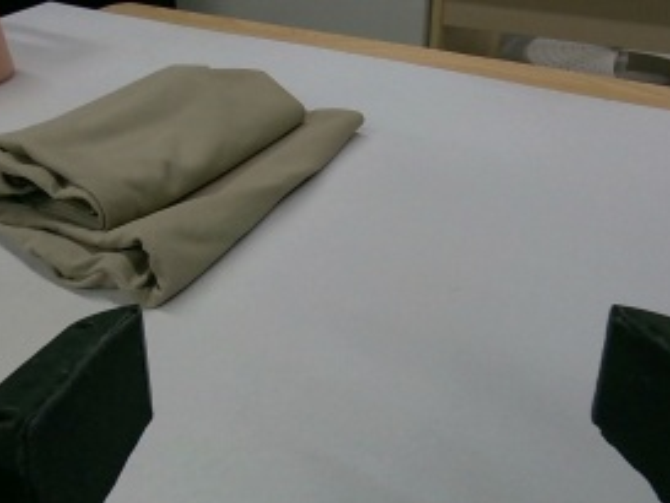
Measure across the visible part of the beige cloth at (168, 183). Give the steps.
Actual size: about 19.8 cm
Edges: (18, 240), (358, 113)
Size in pixels = sqrt((358 - 18)^2 + (240 - 113)^2) = 363 px
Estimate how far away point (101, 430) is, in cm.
7.8
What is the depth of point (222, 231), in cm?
24.6
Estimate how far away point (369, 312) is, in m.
0.216
